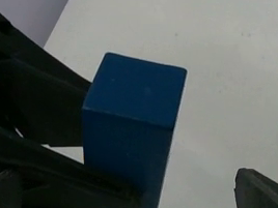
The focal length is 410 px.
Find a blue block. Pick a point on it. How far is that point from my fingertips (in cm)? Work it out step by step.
Where the fingertips would meet: pixel (131, 170), depth ~ 14.9 cm
Blue block: pixel (132, 126), depth ~ 14.0 cm
Ahead = object depth - fingertip depth = 14.0 - 14.9 = -0.9 cm
Right of the fingertips ~ 0.1 cm
Down from the fingertips ~ -1.6 cm
Straight-line distance = sqrt(ahead**2 + right**2 + down**2) = sqrt((-0.9)**2 + 0.1**2 + (-1.6)**2) = 1.8 cm
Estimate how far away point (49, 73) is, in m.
0.182
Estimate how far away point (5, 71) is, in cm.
18.4
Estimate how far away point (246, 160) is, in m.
0.339
